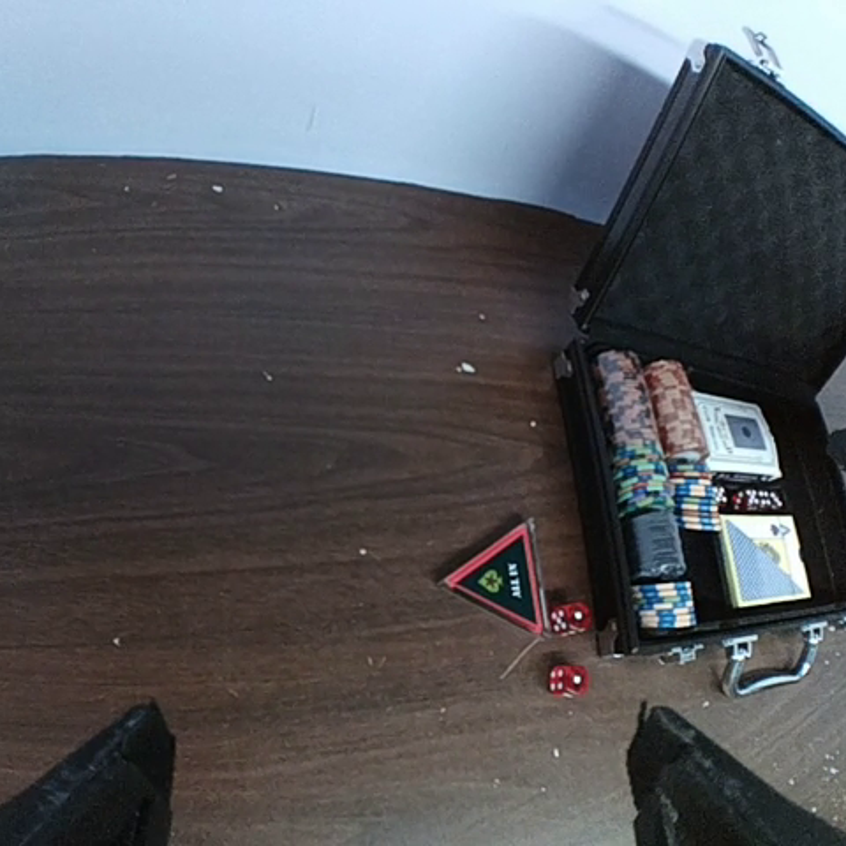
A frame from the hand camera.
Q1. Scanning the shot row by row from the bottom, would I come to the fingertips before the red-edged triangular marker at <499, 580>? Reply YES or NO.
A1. YES.

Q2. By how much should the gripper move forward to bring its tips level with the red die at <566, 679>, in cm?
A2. 15.5 cm ahead.

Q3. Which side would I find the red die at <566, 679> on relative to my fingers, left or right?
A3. I'd say right.

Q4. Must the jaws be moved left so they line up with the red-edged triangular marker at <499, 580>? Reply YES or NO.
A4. NO.

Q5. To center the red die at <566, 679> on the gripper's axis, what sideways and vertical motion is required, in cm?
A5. To line the gripper up with the red die at <566, 679> in its own frame, it should move 9.0 cm right and 15.4 cm down.

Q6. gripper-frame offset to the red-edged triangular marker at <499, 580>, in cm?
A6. You'd move 5.3 cm right, 11.1 cm down and 19.1 cm forward.

